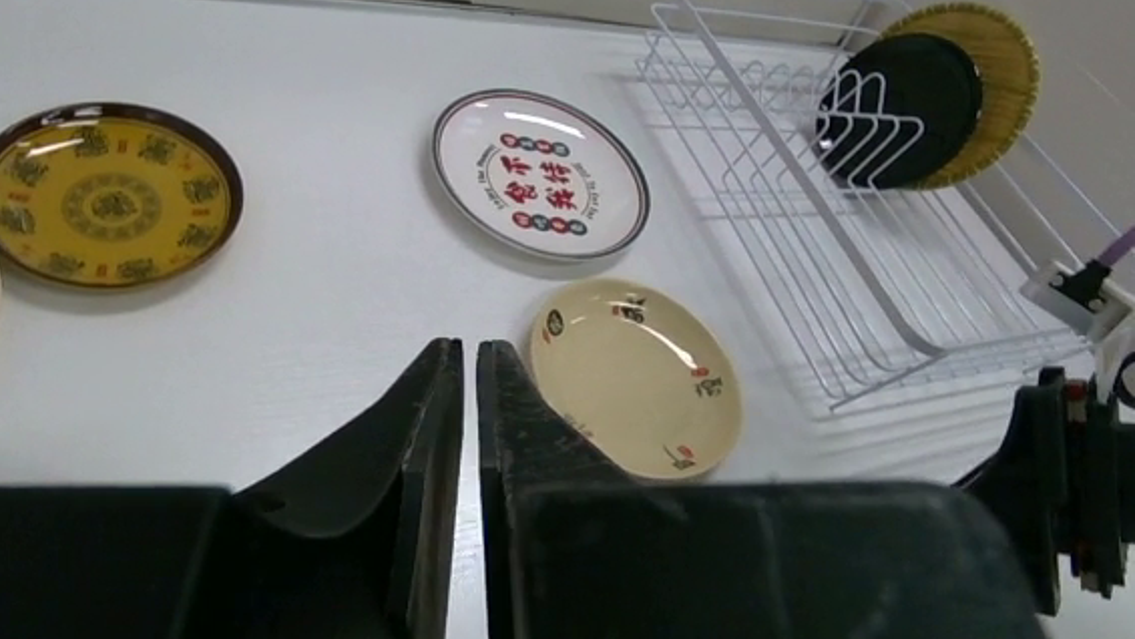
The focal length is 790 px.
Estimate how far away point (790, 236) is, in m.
0.677
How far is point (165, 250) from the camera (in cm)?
45.8
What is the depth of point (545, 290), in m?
0.544
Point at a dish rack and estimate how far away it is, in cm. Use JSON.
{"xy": [923, 300], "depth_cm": 68.0}
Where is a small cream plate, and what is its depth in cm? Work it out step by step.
Pixel: (623, 360)
Endpoints: (554, 293), (720, 459)
Span in pixels = √((720 − 554)² + (459 − 293)²) = 235 px
Actual span ≈ 14.9 cm
Distance from the camera = focal length × actual span / span in pixels = 790 × 14.9 / 235 = 50.1 cm
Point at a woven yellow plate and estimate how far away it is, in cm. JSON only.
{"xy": [985, 33], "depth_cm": 68.9}
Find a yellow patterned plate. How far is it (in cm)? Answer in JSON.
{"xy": [97, 195], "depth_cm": 46.7}
